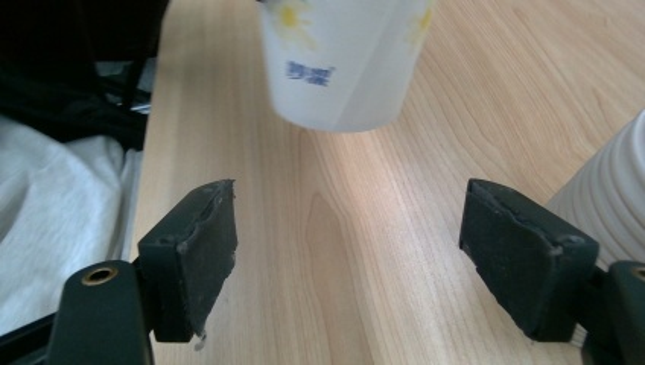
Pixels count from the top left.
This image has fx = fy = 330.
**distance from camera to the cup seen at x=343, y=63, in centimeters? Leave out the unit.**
10.4

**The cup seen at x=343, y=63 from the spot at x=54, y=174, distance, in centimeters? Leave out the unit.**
22.6

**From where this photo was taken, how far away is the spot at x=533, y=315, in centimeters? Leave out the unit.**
7.0

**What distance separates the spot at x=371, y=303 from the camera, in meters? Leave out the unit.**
0.181

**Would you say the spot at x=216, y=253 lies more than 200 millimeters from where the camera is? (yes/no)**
no

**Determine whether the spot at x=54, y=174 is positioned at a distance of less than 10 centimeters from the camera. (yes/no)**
no

